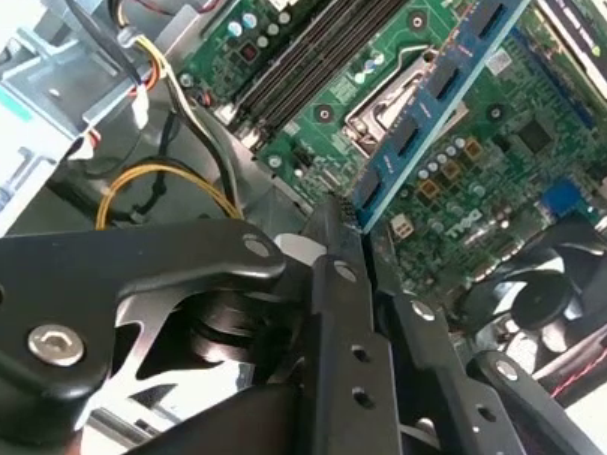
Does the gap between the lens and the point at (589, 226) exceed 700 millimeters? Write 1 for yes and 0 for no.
0
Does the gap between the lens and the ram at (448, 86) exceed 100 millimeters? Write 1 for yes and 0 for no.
1
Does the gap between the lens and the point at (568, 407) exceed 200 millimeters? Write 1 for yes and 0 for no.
1
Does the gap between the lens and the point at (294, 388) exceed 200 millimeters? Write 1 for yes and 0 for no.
0
